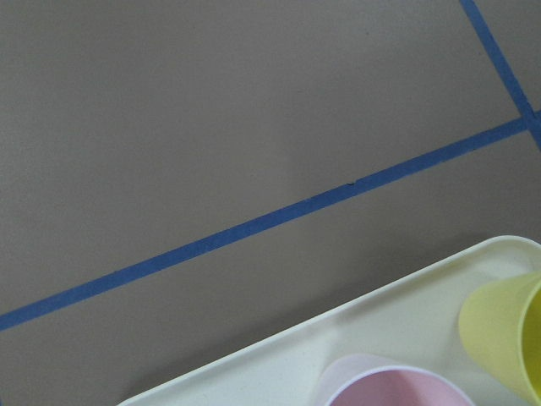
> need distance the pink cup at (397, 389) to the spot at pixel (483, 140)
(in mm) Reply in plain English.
Looks like 174 mm.
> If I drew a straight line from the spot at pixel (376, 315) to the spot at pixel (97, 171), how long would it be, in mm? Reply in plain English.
Straight line: 210 mm.
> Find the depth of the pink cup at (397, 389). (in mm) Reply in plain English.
The camera is 234 mm from the pink cup at (397, 389).
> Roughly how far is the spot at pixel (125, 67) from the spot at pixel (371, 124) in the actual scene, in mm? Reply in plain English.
That's roughly 183 mm.
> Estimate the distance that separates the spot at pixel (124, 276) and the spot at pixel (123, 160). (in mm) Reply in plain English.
About 80 mm apart.
